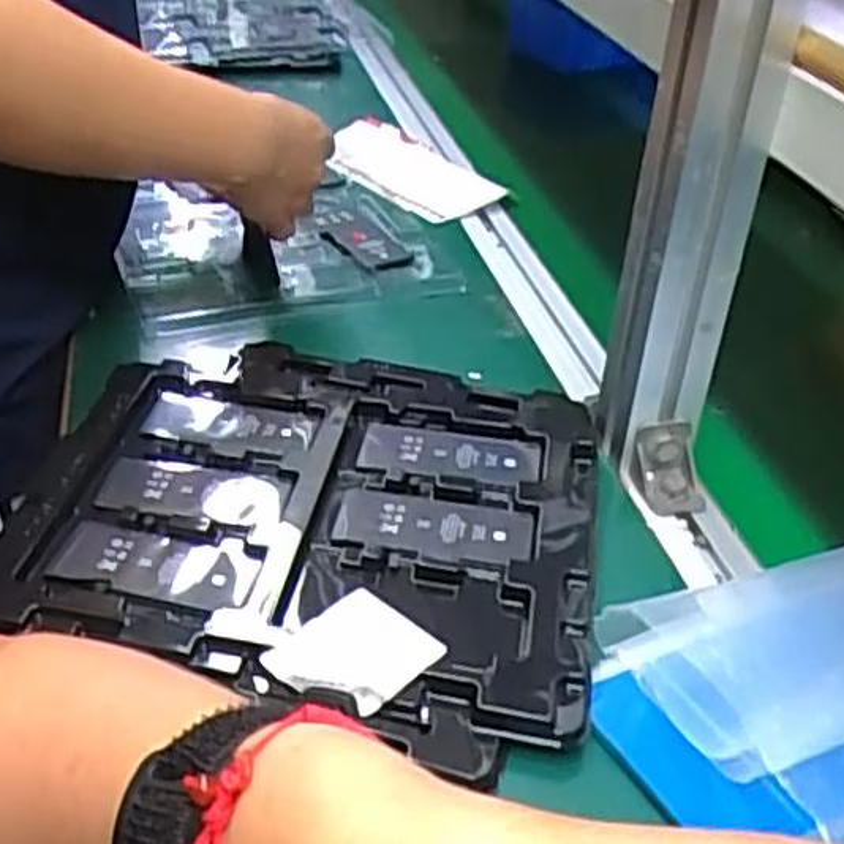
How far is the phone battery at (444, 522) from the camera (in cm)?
49.7
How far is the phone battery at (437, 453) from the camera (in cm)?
54.4
